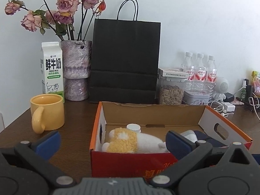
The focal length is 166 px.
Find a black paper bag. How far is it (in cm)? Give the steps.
Position in the image: (125, 59)
Opposite edges: (92, 48), (158, 53)
Span in pixels = sqrt((158 - 92)^2 + (53 - 48)^2) = 66 px
Physical span: about 24.9 cm
Distance from the camera = focal length * physical span / span in pixels = 166 * 24.9 / 66 = 62.6 cm
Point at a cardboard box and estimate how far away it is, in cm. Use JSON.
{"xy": [224, 121], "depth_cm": 35.3}
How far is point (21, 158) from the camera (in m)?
0.075
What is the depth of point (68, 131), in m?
0.421
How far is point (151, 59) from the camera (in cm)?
59.7
